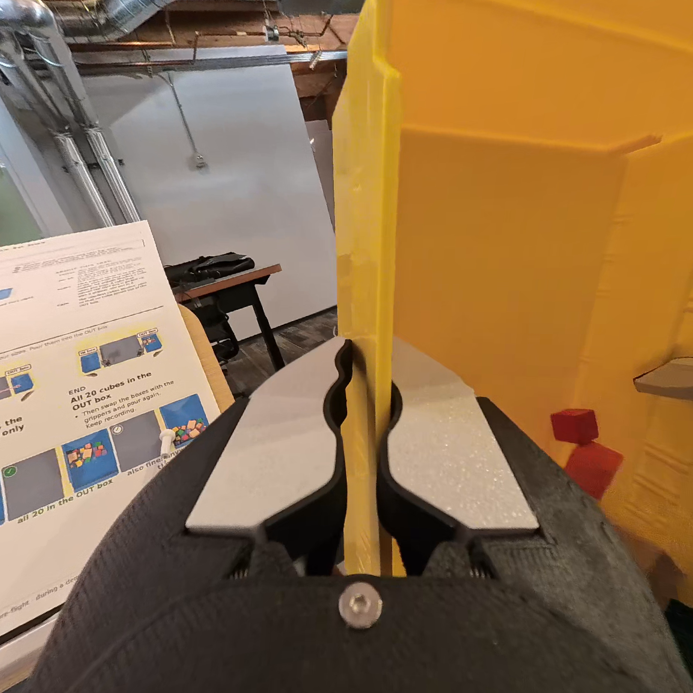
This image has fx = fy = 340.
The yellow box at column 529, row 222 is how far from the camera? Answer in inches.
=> 7.5 inches
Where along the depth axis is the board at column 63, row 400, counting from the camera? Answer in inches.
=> 10.5 inches
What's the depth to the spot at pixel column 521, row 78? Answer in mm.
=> 146 millimeters
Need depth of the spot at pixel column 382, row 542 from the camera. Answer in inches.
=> 4.2 inches
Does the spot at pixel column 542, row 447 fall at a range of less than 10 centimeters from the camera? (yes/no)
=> no
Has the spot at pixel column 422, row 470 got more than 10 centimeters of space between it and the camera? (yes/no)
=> no
